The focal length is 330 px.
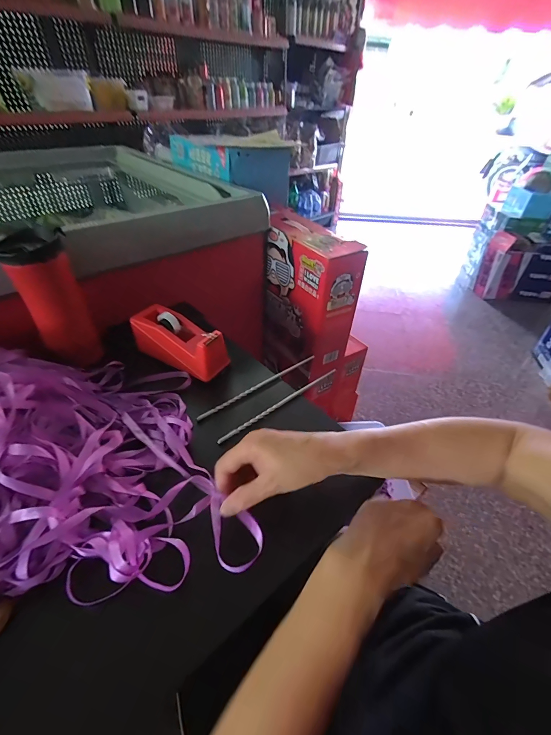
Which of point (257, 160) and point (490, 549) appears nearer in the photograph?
point (257, 160)

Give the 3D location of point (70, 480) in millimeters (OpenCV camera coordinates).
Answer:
(-206, 115, 326)

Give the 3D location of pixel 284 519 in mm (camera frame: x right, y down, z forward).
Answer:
(10, 158, 331)

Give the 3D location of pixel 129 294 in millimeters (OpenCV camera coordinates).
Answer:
(-372, -184, 846)

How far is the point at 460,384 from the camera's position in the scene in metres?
1.766

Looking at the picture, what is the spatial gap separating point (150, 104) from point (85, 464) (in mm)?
2638

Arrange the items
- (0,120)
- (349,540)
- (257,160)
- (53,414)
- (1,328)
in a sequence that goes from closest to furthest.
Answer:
(349,540) < (53,414) < (1,328) < (257,160) < (0,120)

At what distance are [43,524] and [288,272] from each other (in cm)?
59.8

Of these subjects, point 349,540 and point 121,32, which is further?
point 121,32

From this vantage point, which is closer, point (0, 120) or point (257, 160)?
point (257, 160)

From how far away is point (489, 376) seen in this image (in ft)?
6.196

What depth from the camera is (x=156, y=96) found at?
2.220 metres

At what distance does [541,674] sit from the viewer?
19.5cm

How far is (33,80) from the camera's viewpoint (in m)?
1.733

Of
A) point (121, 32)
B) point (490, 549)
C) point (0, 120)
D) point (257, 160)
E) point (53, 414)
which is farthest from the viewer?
point (121, 32)

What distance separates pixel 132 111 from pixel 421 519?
269.5 cm

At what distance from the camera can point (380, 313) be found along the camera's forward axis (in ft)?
7.538

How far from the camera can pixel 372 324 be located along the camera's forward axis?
2.126 meters

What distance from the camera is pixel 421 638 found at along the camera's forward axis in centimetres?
36.7

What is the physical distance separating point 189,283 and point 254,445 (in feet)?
2.158

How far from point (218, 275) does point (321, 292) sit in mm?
321

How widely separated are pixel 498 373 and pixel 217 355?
201.6 centimetres

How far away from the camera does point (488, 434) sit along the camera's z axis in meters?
0.350
